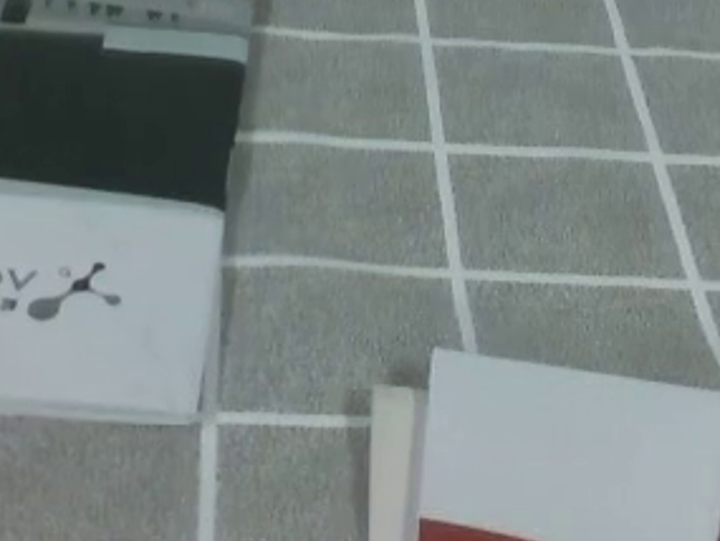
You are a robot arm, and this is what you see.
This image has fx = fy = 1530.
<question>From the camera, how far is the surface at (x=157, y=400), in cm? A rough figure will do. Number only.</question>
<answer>27</answer>
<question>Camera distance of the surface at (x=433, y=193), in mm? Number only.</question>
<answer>325</answer>
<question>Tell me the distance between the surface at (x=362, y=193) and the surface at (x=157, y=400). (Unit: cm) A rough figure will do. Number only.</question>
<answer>7</answer>
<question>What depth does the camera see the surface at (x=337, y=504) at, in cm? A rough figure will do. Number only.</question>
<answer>26</answer>
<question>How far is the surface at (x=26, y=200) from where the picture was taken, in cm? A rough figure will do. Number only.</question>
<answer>31</answer>
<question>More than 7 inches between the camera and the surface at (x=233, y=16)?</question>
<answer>Yes.</answer>
